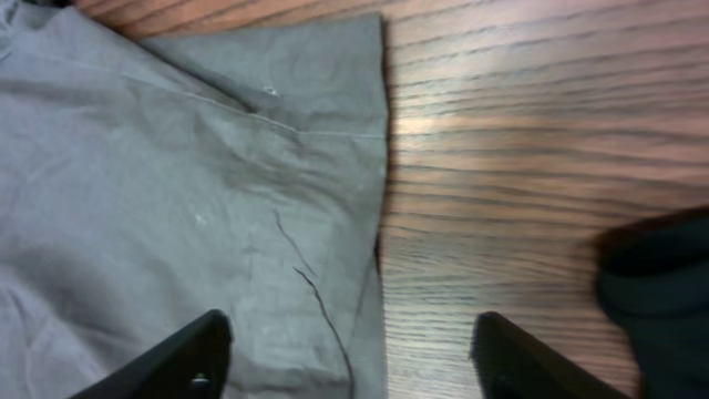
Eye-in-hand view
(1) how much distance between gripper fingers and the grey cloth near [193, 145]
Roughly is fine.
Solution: It measures 15 cm.
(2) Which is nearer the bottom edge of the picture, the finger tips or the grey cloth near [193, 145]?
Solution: The finger tips are nearer the bottom of the picture than the grey cloth near [193, 145].
